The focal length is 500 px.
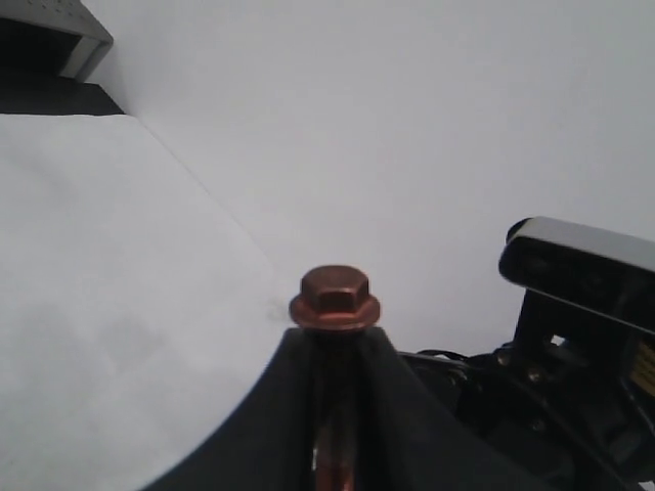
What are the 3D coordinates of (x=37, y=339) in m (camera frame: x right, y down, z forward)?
(-0.224, 0.089, 0.392)

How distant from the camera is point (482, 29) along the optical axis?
53.9 cm

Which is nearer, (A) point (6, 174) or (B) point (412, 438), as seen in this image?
(B) point (412, 438)

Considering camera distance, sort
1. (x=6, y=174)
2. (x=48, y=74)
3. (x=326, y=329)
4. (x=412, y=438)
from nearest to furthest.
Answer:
(x=412, y=438) < (x=326, y=329) < (x=6, y=174) < (x=48, y=74)

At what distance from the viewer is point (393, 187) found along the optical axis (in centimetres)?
59.9

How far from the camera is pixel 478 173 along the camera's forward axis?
57.7 centimetres

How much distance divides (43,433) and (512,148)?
19.97 inches

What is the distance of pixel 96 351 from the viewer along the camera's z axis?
423 mm

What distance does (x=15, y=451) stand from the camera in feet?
1.069

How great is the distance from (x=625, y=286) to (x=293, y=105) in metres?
0.464

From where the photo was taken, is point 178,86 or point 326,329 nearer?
point 326,329

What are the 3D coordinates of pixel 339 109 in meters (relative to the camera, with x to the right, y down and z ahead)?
(0.013, -0.132, 0.587)

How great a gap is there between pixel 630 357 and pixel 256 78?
0.498 m

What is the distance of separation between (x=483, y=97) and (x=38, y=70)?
1.646ft

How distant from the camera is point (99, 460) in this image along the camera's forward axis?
1.191 ft

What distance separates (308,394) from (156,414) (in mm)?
385

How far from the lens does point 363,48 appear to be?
1.851 ft

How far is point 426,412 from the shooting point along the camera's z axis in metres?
0.080

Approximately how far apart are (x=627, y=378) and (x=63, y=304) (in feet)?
1.342

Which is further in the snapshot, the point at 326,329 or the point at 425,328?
the point at 425,328

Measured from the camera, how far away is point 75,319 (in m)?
0.428

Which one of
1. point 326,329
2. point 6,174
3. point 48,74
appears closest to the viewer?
point 326,329

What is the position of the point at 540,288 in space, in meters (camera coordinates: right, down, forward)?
(0.089, 0.027, 0.213)
